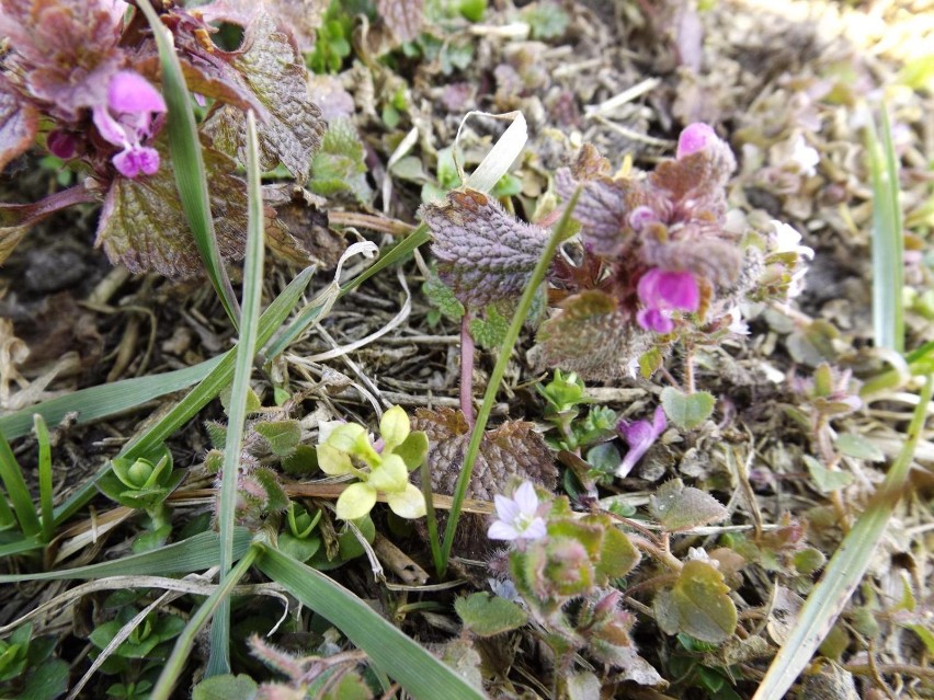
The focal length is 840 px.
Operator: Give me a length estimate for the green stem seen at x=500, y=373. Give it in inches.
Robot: 2 in
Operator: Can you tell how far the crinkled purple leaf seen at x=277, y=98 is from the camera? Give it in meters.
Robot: 0.11 m
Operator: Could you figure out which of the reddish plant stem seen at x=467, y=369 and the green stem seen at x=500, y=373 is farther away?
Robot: the reddish plant stem
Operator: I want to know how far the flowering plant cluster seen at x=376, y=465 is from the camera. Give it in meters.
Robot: 0.10 m
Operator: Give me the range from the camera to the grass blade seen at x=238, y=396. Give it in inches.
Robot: 4 in
